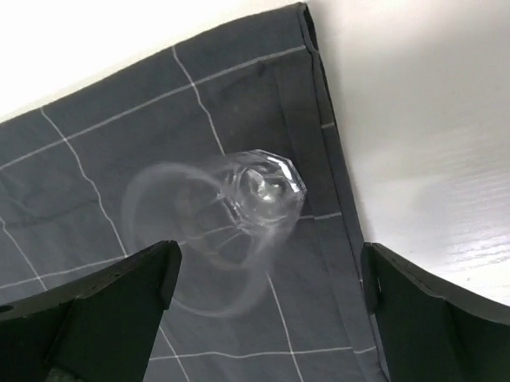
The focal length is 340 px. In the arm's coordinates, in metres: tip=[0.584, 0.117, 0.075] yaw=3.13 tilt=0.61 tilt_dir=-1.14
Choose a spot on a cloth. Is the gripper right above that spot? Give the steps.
Cloth: at (242, 86)
Where the gripper would land: (295, 215)
Gap right in the image ≈ -0.027 m
Gap up in the image ≈ 0.069 m
Image right, in the arm's axes = (cos(yaw), sin(yaw)) = (cos(3.13), sin(3.13)) = (-1.000, 0.012)
Image up, in the arm's axes = (-sin(yaw), cos(yaw)) = (-0.012, -1.000)
Move = gap right × image right + gap up × image up = -0.027 × (-1.000, 0.012) + 0.069 × (-0.012, -1.000) = (0.026, -0.069) m
New position = tip + move = (0.584, 0.117) + (0.026, -0.069) = (0.610, 0.048) m
Distance to move = √(0.026² + (-0.069)²) = 0.074 m
Lined up (within 0.02 m)? 0.074 ≥ 0.02, so no
